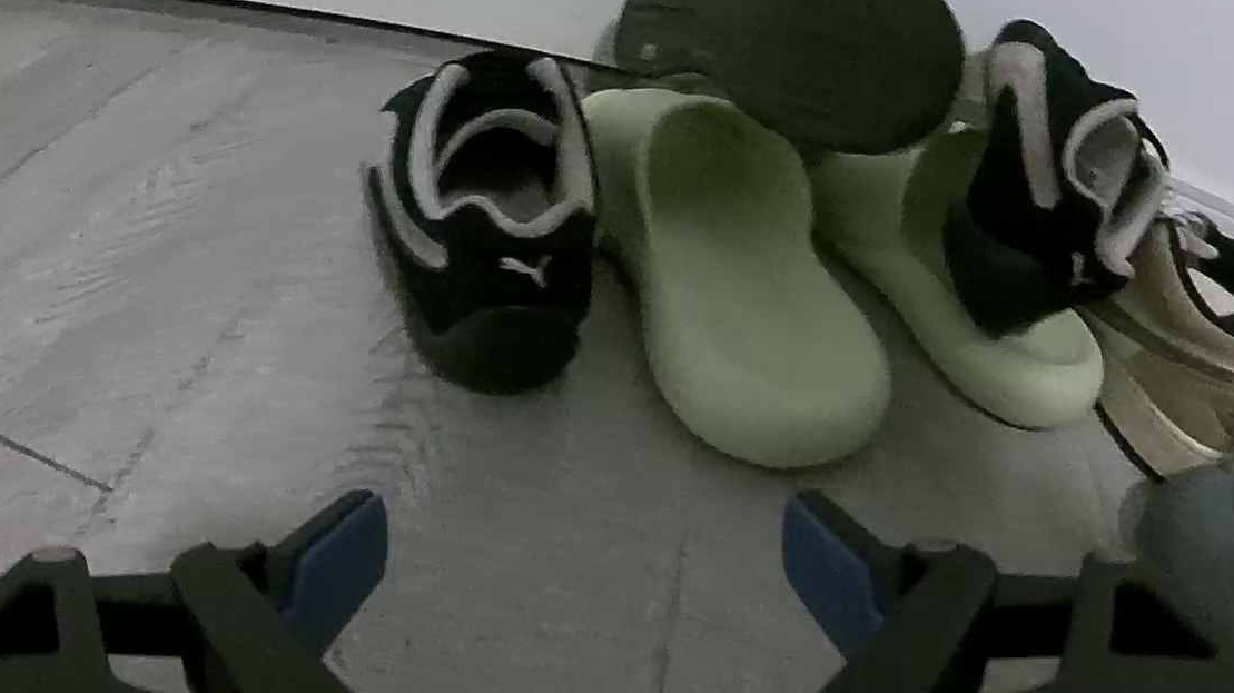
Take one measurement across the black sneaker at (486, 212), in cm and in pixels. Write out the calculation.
Physical size ≈ 13.2 cm
Endpoints: (458, 60), (519, 390)
Size in pixels = sqrt((519 - 458)^2 + (390 - 60)^2) = 336 px
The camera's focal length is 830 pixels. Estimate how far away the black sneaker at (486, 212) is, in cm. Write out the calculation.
Distance from the camera = focal length * physical size / size in pixels = 830 * 13.2 / 336 = 32.6 cm
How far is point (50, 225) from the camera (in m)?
0.345
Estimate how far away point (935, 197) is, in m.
0.391
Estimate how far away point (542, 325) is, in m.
0.291
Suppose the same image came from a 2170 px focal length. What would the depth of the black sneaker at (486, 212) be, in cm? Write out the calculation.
Distance from the camera = focal length * physical size / size in pixels = 2170 * 13.2 / 336 = 85.2 cm
